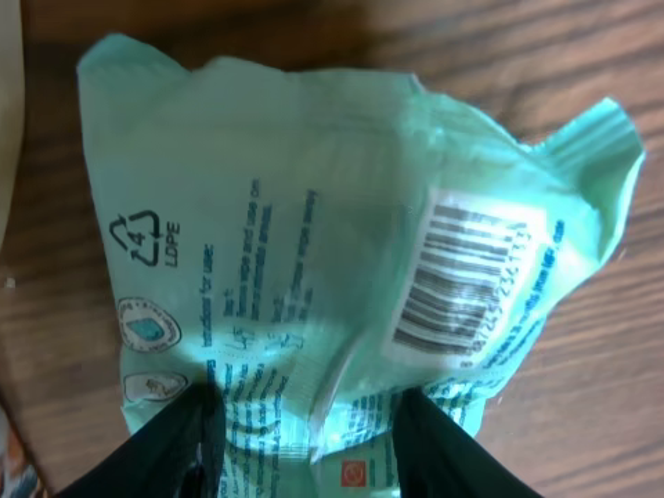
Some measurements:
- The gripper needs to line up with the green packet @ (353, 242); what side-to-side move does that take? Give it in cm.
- 0.9 cm right.
